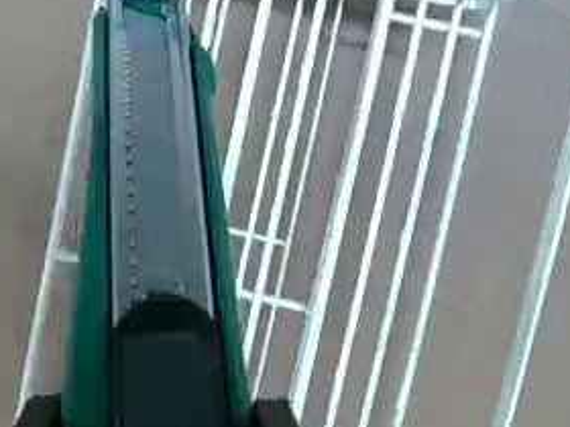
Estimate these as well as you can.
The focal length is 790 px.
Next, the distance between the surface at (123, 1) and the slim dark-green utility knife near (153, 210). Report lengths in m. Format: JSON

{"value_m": 0.065}

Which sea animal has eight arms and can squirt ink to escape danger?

The octopus has eight arms and can squirt ink.

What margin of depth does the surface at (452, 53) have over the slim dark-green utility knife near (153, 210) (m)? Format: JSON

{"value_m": 0.277}

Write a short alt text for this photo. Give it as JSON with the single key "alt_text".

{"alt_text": "Close-up of a green tool with a metal channel, in front of a white wire rack on a brownish-grey surface"}

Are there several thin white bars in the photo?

Yes, there are several.

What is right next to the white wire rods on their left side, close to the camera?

A green tool with a grey metal strip down its middle is next to the rods.

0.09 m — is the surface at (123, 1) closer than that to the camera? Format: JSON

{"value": false}

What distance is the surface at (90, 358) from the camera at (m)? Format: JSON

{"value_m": 0.141}

